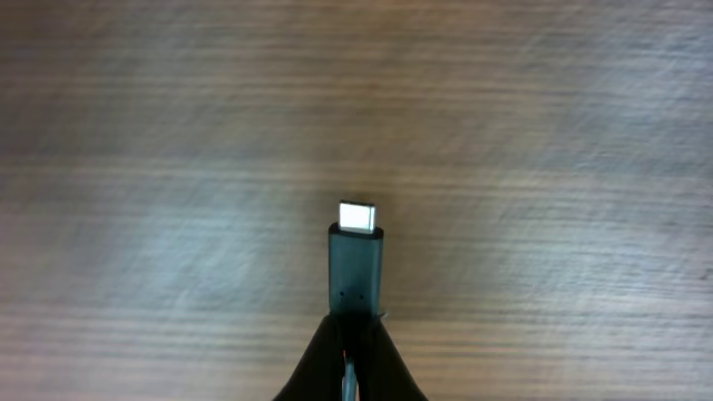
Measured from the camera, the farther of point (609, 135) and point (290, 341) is point (290, 341).
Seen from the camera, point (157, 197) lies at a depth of 8.6 centimeters.
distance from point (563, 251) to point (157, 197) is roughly 9.8 centimeters
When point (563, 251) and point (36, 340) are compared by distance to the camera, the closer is point (563, 251).
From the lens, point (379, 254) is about 8.5 centimeters away.
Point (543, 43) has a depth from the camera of 6.7 centimeters.
